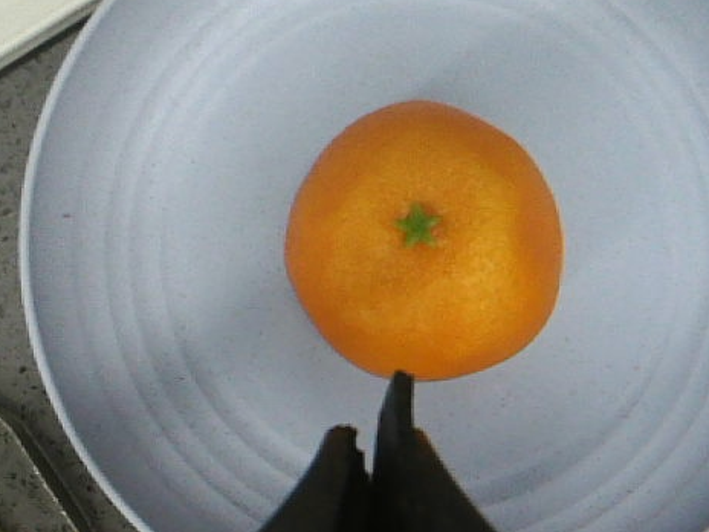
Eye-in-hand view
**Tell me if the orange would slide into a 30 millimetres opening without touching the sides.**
Nope.

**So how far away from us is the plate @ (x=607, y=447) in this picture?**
Roughly 235 millimetres.

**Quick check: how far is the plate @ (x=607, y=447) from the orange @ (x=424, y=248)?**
Roughly 102 millimetres.

